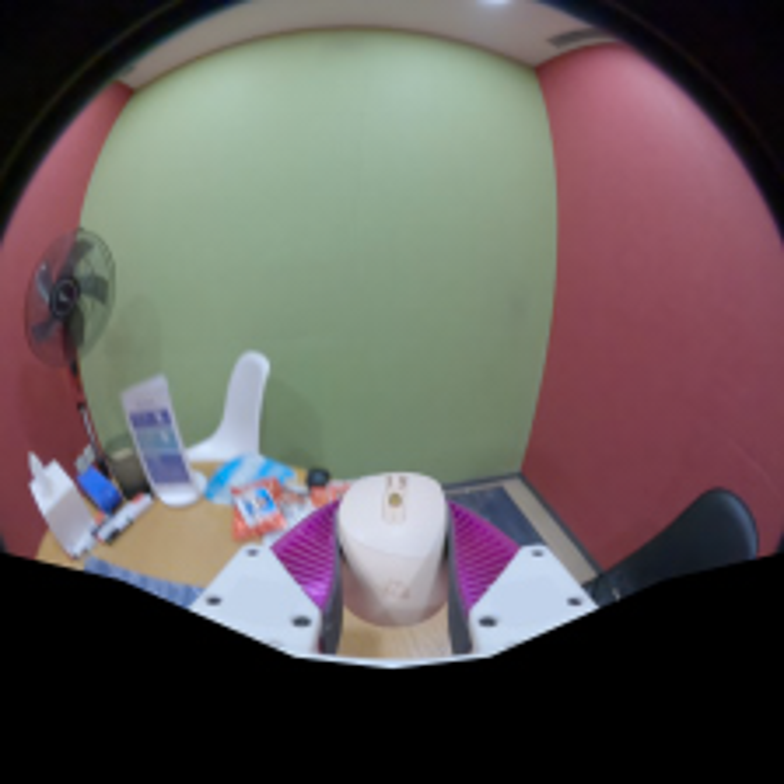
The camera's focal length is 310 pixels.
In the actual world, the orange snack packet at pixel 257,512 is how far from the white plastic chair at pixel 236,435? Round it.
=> 0.61 metres
